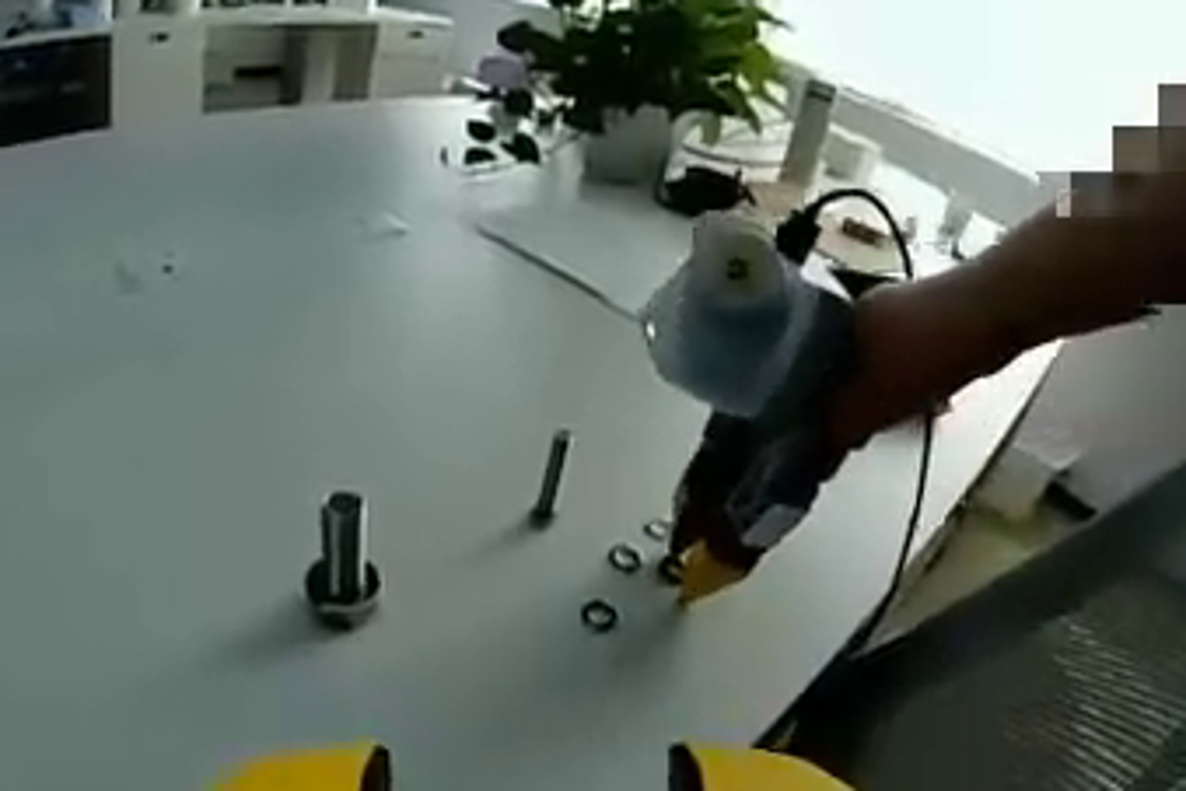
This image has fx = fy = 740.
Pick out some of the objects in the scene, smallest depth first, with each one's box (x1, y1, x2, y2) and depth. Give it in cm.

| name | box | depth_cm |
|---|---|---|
| metal bolt | [318, 490, 367, 606] | 30.9 |
| white cabinet | [112, 18, 206, 126] | 254.1 |
| white cabinet | [343, 21, 451, 98] | 345.7 |

